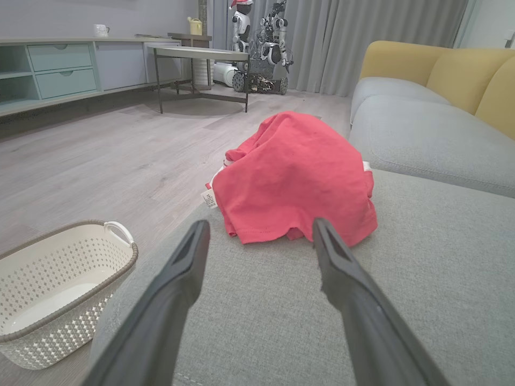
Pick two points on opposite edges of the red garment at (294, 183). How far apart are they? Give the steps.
Real size ~ 15.3 cm
Edge pixels: (294, 238), (296, 113)
Size in pixels = sqrt((296 - 294)**2 + (238 - 113)**2) = 125 px
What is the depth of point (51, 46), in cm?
147.4
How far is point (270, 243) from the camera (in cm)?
30.0
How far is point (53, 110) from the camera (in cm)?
194.2
